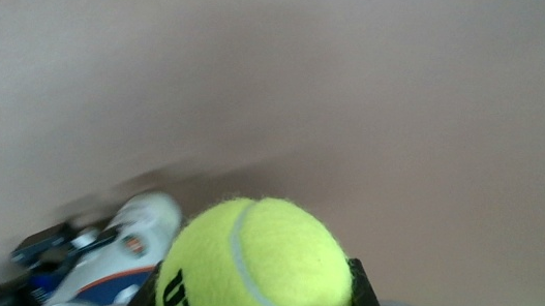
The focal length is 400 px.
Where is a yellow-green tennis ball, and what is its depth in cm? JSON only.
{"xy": [254, 282], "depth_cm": 11.2}
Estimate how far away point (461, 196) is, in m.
0.510
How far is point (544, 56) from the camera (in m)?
0.442
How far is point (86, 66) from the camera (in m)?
0.453
